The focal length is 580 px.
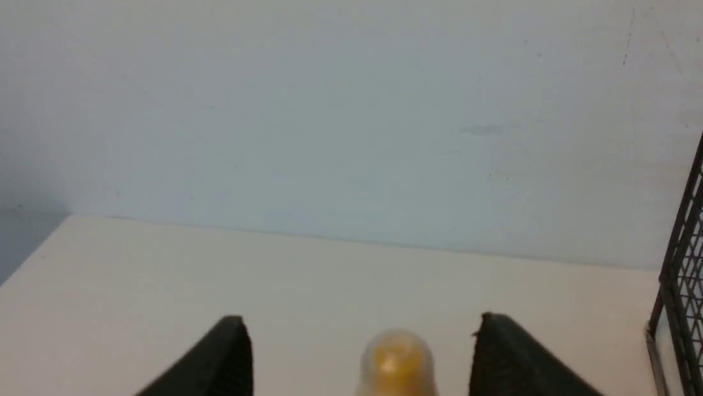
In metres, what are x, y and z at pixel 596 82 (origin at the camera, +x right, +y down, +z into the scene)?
(0.118, -0.056, 0.281)

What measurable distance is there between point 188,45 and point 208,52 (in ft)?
0.037

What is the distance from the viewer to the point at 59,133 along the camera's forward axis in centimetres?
37.4

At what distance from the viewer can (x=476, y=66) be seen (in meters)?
0.288

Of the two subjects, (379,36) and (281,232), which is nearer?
(379,36)

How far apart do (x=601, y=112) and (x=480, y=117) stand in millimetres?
58

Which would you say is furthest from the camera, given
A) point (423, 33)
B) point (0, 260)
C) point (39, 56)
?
point (0, 260)

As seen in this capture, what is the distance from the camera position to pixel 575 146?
0.304 meters

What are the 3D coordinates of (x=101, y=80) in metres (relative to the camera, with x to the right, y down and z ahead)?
(-0.146, -0.069, 0.341)

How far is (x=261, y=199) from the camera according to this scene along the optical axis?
37.6cm

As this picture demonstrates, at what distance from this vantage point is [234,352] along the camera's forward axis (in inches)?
3.92

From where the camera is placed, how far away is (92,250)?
39.6 cm

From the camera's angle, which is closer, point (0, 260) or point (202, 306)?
point (202, 306)

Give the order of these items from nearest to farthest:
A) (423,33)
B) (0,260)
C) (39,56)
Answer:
(423,33) < (39,56) < (0,260)

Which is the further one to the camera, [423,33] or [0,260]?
[0,260]

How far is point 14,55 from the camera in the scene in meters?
0.343

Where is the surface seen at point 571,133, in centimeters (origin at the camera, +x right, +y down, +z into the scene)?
(11.3, -3.3, 30.0)

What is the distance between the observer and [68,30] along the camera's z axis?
32.4 cm

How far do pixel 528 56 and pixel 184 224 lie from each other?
0.255 metres

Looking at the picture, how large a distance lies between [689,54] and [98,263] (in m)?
0.359

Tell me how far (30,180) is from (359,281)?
24.4 centimetres

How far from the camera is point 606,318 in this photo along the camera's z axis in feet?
1.047
